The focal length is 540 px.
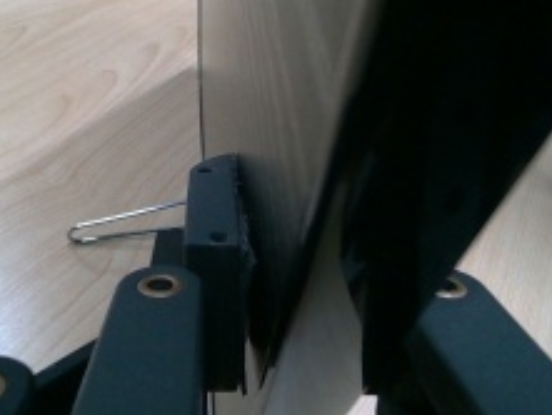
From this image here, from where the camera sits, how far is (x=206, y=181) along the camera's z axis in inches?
4.08

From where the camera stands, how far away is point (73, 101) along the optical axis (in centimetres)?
32.1

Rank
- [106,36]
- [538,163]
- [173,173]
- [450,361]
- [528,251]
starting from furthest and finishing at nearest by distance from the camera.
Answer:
[538,163] > [528,251] > [106,36] > [173,173] > [450,361]

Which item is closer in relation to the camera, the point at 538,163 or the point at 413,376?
the point at 413,376

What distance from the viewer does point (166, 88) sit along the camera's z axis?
14.25 inches

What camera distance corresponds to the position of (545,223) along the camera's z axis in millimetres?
457

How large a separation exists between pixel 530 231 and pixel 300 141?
16.80 inches

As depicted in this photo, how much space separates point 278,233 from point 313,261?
1.2 centimetres

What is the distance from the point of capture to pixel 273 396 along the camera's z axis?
0.09 metres

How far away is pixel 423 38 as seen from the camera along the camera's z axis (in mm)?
43

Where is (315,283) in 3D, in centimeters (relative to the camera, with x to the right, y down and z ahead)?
(0.4, 0.9, 6.3)

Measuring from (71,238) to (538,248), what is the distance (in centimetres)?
34.2

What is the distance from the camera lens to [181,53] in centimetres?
39.0

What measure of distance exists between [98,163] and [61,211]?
40 mm

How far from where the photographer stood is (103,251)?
27.1 cm

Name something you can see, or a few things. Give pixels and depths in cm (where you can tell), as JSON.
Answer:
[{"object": "thin bent metal wire", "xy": [121, 223]}, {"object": "board", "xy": [283, 121], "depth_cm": 7.0}]

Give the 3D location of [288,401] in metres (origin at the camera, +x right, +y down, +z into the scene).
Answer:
(0.002, 0.030, 0.086)

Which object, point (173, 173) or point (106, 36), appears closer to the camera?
point (173, 173)
